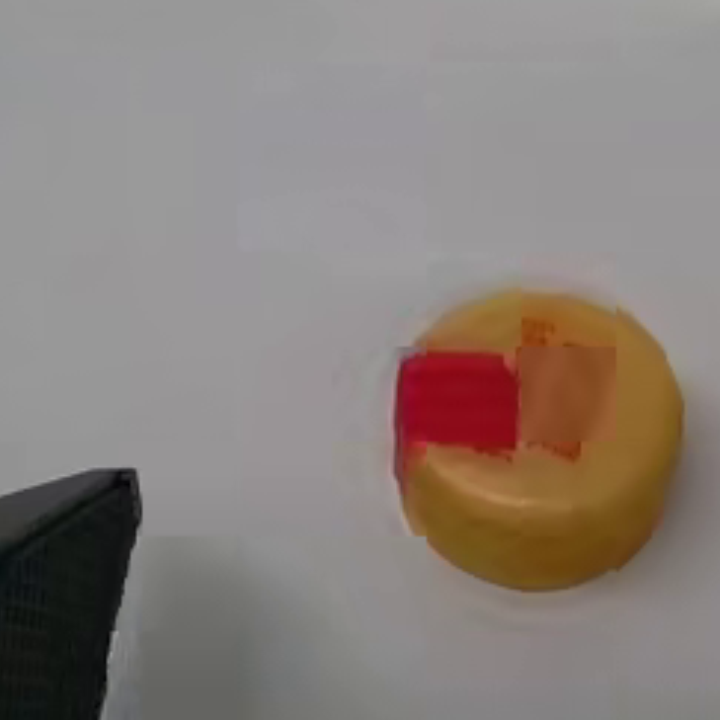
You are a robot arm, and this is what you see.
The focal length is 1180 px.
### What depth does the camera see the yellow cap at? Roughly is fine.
4 inches

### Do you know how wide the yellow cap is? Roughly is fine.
1 inch

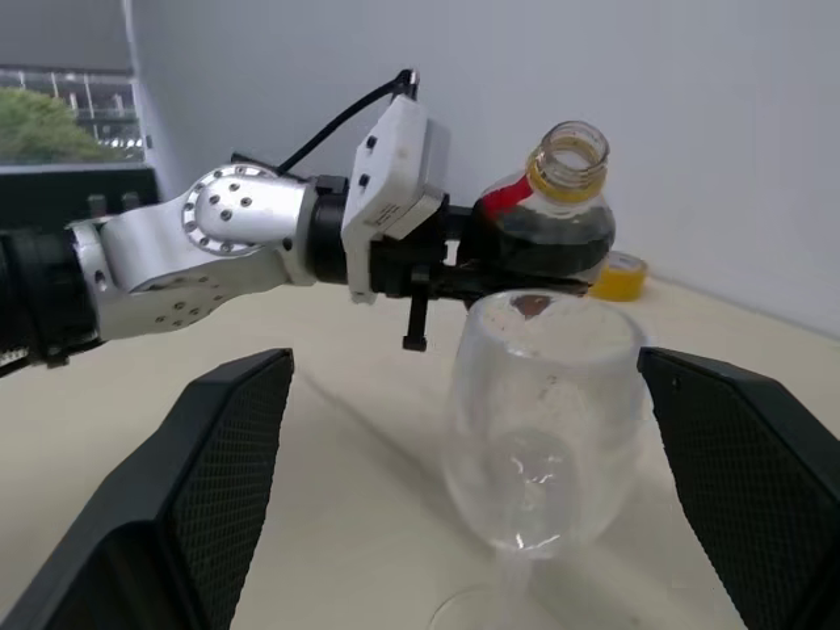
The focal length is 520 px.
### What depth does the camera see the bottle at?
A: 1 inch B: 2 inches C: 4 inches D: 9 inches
D

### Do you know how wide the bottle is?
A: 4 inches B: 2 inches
B

